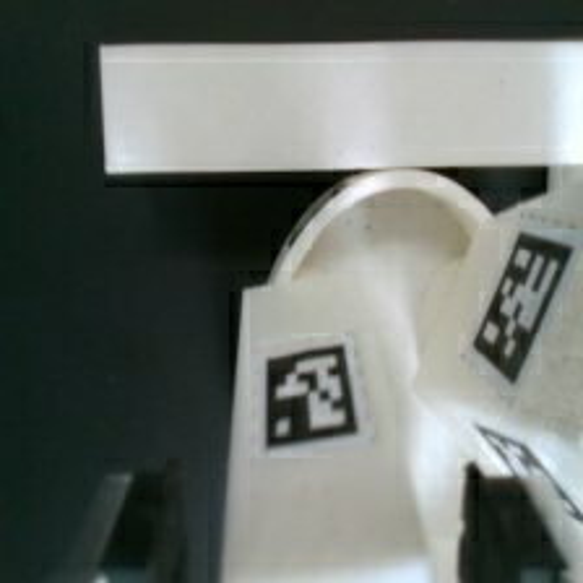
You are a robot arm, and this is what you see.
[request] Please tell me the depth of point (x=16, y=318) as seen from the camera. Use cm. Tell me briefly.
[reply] About 15 cm from the camera.
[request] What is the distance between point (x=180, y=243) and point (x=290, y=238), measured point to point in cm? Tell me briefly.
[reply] Estimated: 4 cm.
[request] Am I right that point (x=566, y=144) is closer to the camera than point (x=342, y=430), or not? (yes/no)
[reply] no
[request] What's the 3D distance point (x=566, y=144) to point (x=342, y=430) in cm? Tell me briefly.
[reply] ~9 cm
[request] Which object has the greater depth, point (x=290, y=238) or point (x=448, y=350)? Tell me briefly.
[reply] I'd go with point (x=290, y=238).
